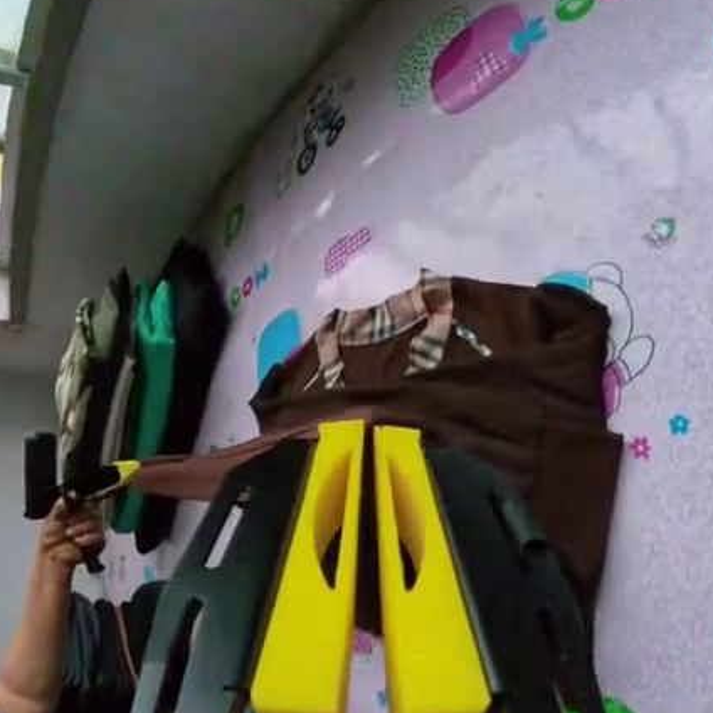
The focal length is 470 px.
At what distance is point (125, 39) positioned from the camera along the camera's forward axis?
66.2 cm

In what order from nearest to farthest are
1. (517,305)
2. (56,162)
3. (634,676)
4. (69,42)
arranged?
(634,676)
(517,305)
(69,42)
(56,162)

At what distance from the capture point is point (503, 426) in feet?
1.180

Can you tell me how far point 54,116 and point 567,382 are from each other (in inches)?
39.58

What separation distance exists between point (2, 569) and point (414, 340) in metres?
2.158

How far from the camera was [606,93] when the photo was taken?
33.9 centimetres

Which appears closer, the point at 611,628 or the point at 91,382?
the point at 611,628

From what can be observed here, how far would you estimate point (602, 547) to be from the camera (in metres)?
0.285

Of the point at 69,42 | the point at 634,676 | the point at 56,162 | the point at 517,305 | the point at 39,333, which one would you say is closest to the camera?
the point at 634,676

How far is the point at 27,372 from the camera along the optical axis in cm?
187.6

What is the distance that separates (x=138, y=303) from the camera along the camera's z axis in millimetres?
968

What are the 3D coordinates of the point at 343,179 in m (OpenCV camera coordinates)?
(-0.019, -0.249, 0.642)

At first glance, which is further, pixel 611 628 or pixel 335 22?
pixel 335 22

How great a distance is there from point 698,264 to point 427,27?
492mm

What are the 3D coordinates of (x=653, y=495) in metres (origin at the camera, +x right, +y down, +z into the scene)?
(0.200, 0.088, 0.268)

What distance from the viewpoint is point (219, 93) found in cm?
81.7

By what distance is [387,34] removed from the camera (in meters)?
0.627

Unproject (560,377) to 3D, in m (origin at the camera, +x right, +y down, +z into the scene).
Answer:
(0.150, 0.013, 0.326)

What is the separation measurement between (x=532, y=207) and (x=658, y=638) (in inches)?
13.96

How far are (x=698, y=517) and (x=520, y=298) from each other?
0.218 meters

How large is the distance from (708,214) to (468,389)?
0.234 m

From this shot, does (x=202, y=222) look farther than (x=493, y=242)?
Yes

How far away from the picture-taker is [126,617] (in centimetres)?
93.7
